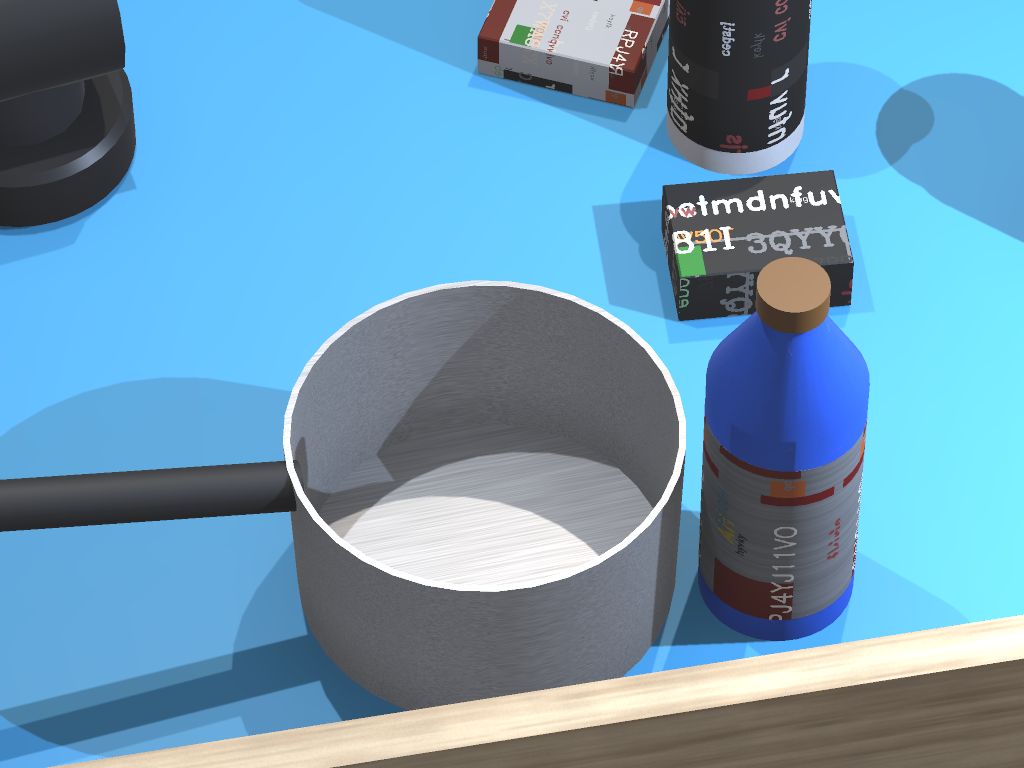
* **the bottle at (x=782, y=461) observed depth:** 1.96 meters.
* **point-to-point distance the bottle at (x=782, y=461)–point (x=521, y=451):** 0.19 meters.
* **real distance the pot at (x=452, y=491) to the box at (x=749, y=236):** 0.19 meters.
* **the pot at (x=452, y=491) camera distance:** 2.11 meters.
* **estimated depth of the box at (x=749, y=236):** 2.17 meters.
